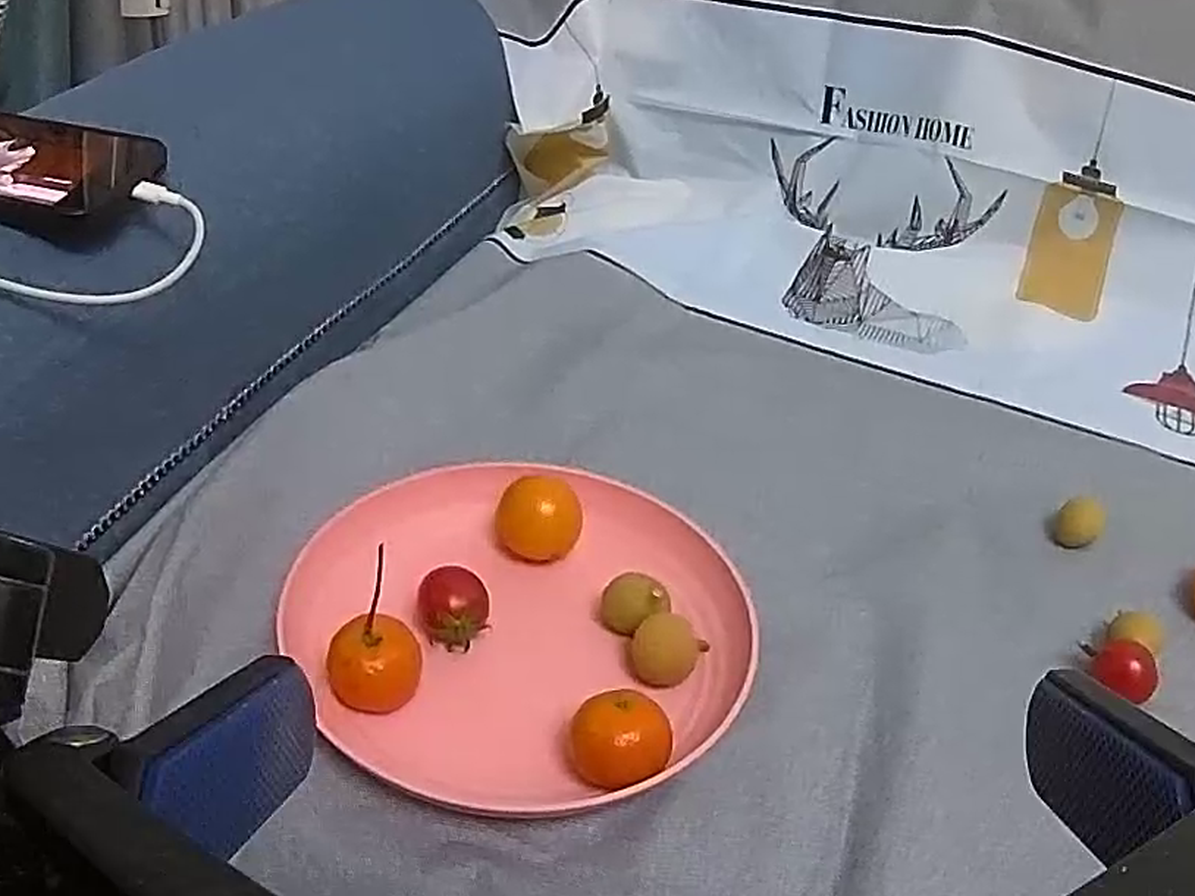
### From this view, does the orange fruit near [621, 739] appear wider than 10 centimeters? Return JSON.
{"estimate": false}

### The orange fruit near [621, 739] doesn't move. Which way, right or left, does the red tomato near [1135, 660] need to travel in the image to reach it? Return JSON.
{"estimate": "left"}

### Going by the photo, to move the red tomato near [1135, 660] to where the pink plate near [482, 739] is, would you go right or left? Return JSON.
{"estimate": "left"}

